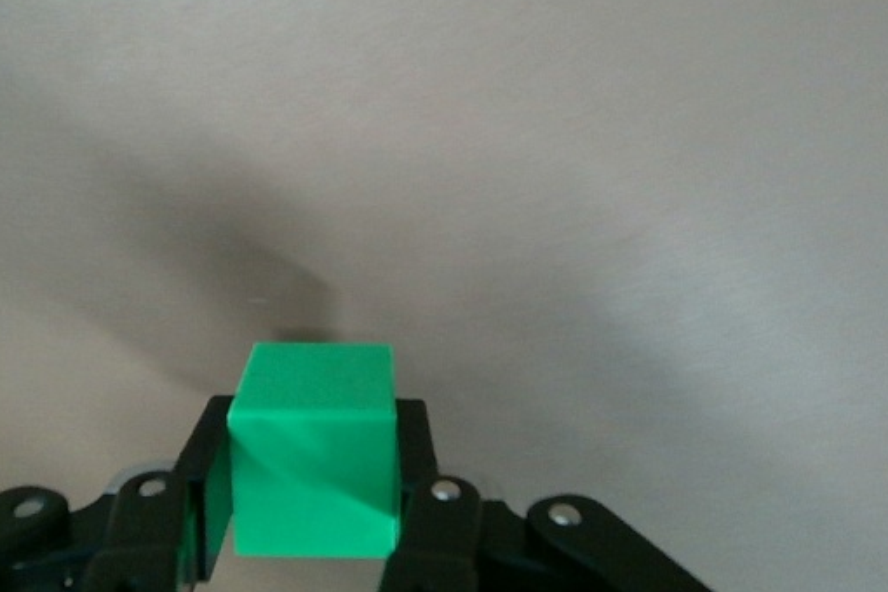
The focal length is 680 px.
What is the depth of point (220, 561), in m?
0.199
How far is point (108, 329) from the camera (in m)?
0.186
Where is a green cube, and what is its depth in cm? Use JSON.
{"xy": [312, 413], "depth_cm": 13.0}
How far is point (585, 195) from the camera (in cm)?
17.9
